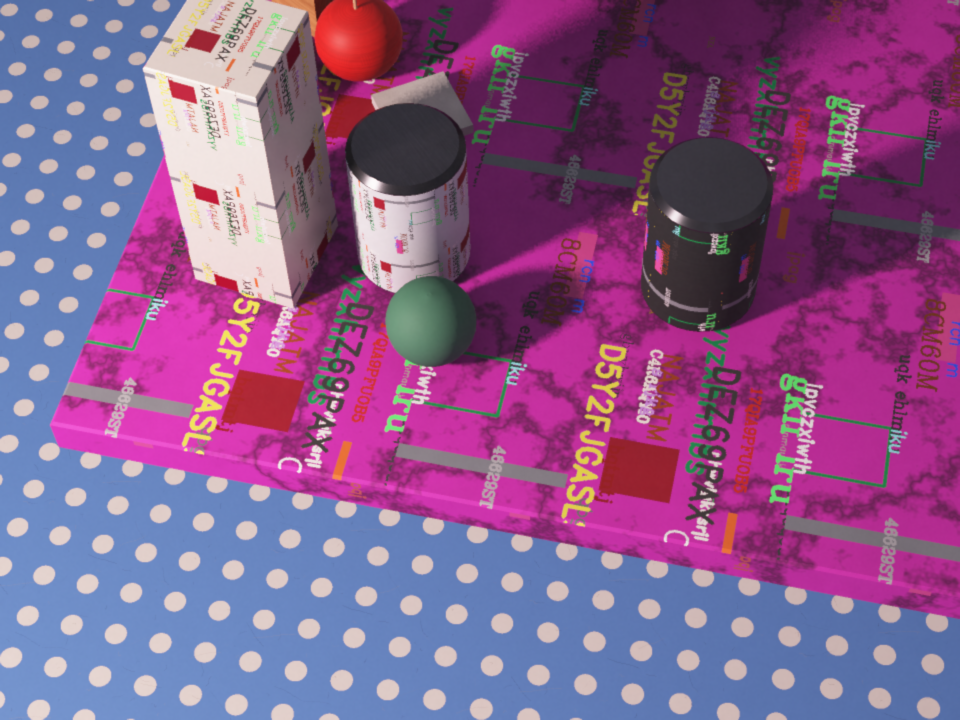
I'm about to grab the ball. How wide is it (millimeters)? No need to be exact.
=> 55
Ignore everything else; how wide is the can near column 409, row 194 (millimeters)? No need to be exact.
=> 72
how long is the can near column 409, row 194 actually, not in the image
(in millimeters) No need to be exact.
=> 110
